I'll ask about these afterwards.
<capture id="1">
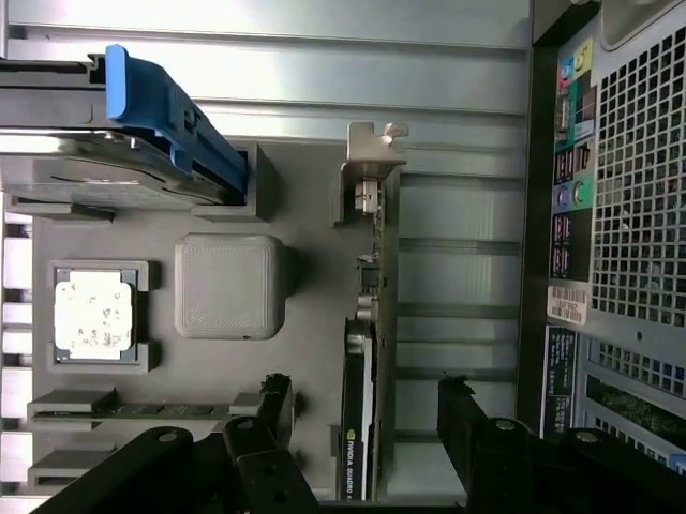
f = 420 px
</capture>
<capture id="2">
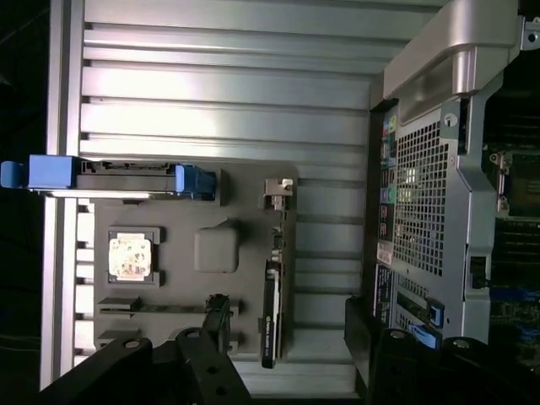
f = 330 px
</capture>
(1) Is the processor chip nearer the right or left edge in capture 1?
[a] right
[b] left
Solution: b
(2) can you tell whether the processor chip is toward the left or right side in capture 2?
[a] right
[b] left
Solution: b
